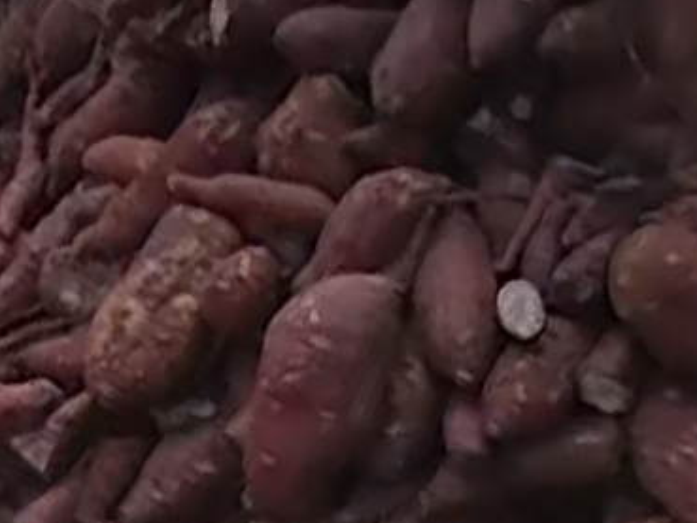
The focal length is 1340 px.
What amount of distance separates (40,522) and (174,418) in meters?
0.101

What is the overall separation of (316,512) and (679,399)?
20.2 centimetres

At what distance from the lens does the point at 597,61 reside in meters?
0.763

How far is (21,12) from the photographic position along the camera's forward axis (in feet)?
3.732

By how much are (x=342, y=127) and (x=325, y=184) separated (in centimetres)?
3.8

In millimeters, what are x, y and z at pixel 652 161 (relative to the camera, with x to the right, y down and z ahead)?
(176, -58, 774)

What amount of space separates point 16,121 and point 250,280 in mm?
433

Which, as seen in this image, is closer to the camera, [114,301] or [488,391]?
[488,391]

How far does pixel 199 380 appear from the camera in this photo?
800 millimetres

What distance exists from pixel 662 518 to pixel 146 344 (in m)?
0.312

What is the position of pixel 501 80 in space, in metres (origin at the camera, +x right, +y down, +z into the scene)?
(0.089, -0.104, 0.782)

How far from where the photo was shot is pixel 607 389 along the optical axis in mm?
693

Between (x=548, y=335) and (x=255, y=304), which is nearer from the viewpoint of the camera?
(x=548, y=335)

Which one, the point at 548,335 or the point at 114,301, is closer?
the point at 548,335

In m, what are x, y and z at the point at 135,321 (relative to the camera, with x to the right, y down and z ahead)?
(-0.125, 0.036, 0.792)

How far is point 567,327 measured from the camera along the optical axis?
0.712 metres

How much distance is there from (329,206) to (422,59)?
0.340ft

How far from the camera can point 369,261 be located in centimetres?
77.4

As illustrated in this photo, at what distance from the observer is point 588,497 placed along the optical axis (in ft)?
2.327

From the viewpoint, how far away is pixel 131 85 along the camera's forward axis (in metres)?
0.997

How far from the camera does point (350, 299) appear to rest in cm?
70.0
